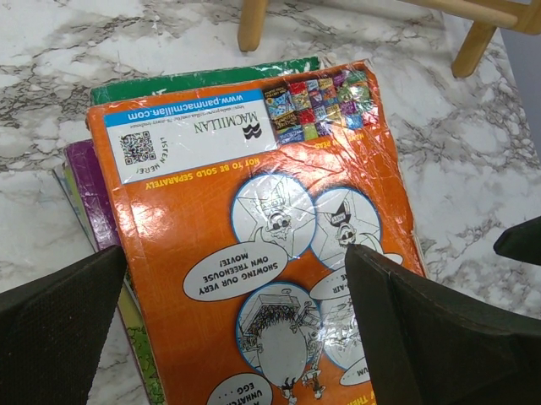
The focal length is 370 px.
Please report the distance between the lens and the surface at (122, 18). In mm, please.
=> 314 millimetres
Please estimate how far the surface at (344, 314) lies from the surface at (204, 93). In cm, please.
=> 11.4 centimetres
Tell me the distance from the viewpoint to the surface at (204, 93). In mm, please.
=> 154 millimetres
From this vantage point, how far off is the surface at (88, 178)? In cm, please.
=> 17.6 centimetres
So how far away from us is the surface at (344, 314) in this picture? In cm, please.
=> 16.3 centimetres
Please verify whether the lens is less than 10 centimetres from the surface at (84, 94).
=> no
